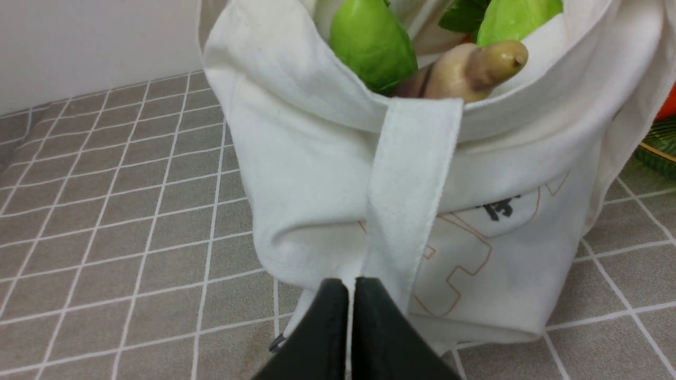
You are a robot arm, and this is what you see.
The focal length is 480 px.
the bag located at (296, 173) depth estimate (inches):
6.5
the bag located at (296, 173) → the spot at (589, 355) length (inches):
7.3
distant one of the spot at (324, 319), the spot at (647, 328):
spot at (647, 328)
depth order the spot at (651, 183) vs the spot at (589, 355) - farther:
spot at (651, 183)
